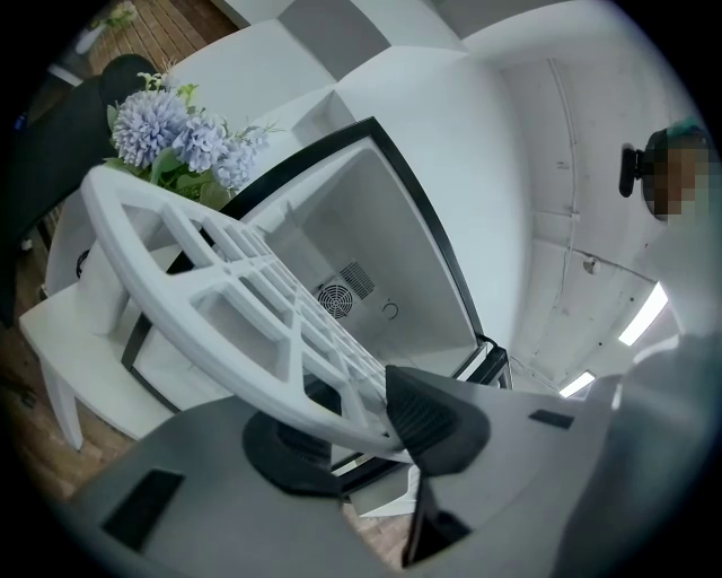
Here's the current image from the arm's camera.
Which of these two is further from the camera: the spot at pixel <342, 145>, the spot at pixel <228, 180>?
The spot at pixel <342, 145>
checking depth order, the spot at pixel <316, 169> or the spot at pixel <252, 148> nearer the camera?
The spot at pixel <252, 148>
camera to the spot at pixel <288, 143> longer than camera to the spot at pixel <431, 256>?
Yes
